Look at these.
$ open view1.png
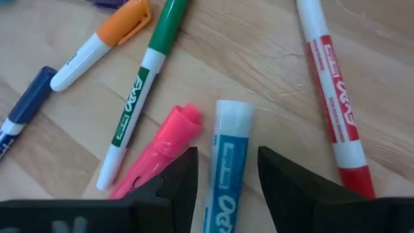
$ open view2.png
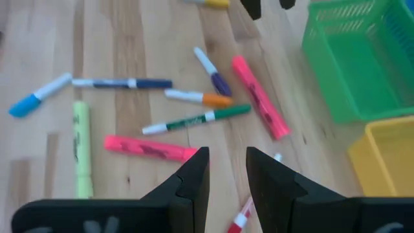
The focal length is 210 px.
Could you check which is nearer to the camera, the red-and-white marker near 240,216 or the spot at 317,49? The red-and-white marker near 240,216.
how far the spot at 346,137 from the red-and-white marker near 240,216 161 mm.
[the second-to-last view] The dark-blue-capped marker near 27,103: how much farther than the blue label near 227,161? 47 mm.
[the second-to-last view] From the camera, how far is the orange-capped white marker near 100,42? 126 mm.
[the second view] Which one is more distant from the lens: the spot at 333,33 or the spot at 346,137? The spot at 333,33.
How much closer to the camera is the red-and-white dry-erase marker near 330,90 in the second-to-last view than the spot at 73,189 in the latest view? 148 mm.
